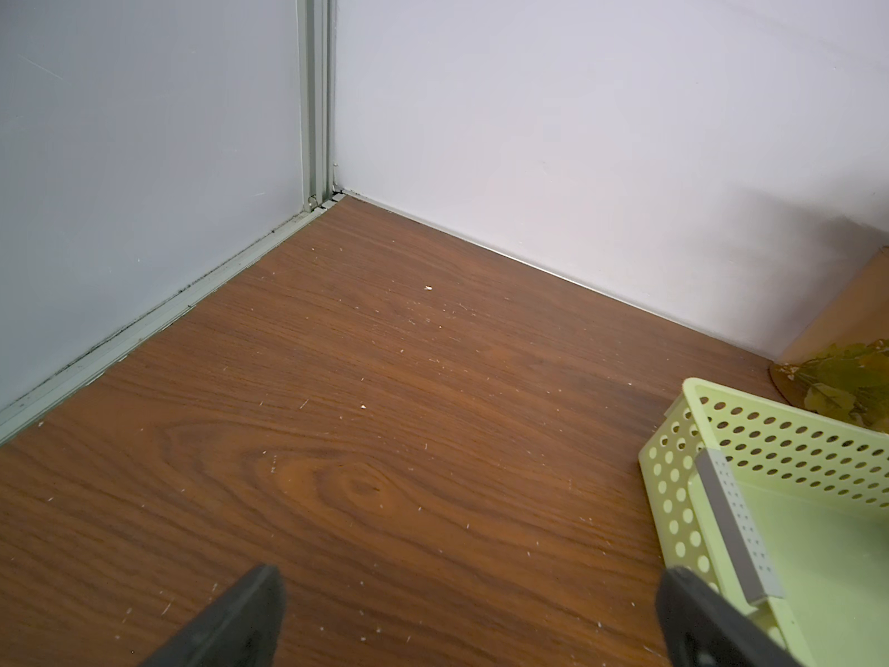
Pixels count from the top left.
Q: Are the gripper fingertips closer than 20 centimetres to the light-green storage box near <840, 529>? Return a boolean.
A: False
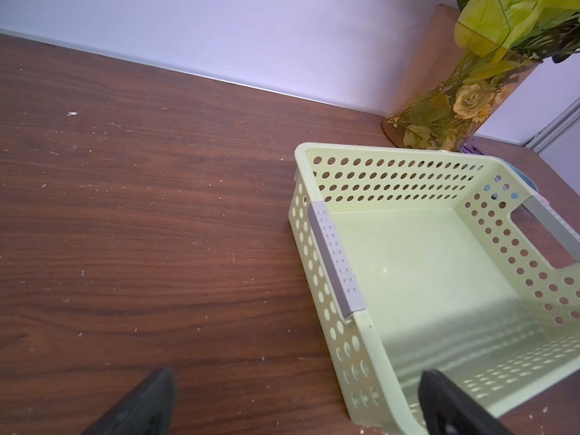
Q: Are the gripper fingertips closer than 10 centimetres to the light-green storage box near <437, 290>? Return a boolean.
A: False
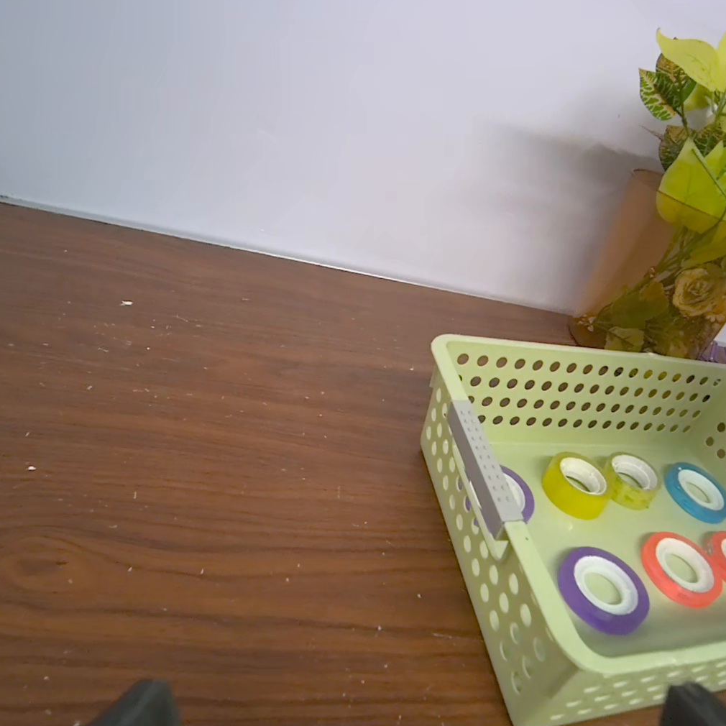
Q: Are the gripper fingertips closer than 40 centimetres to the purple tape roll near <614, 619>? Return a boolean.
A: True
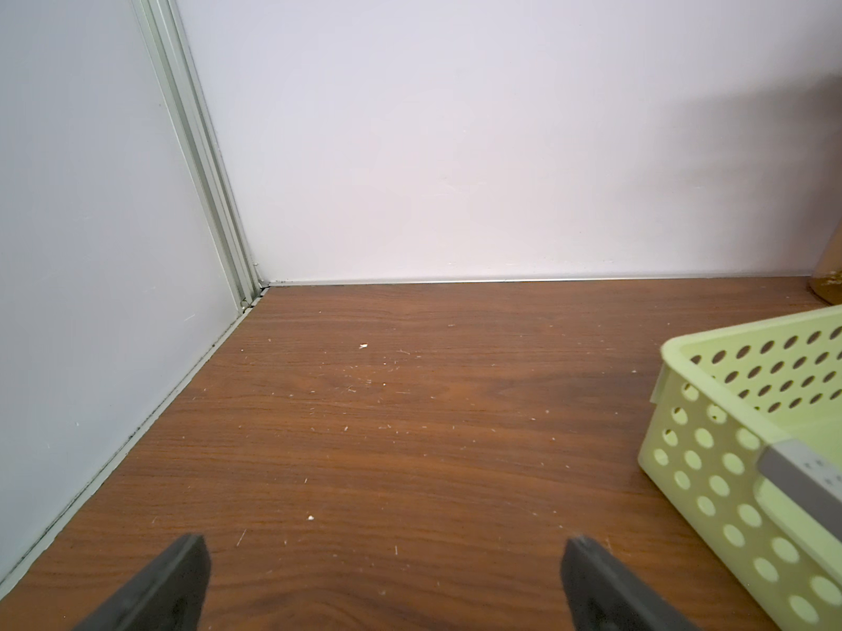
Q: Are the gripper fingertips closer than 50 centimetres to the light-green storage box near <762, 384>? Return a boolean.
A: True
